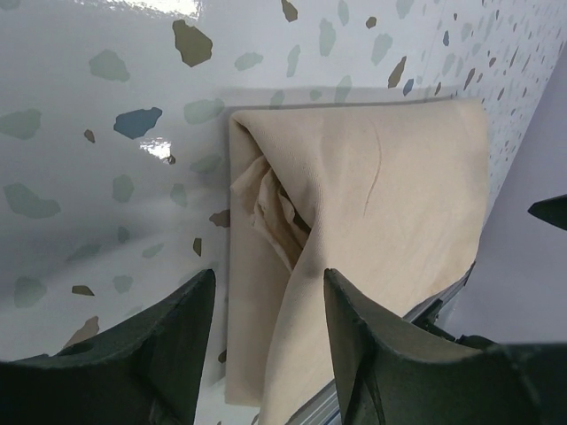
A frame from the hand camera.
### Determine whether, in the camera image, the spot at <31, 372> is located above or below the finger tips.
In the camera image, the spot at <31, 372> is below the finger tips.

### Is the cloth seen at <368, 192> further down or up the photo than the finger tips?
In the photo, the cloth seen at <368, 192> appears further up.

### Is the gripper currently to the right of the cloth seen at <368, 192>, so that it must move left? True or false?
False

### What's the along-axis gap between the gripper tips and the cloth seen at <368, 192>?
4.9 centimetres along the approach axis.

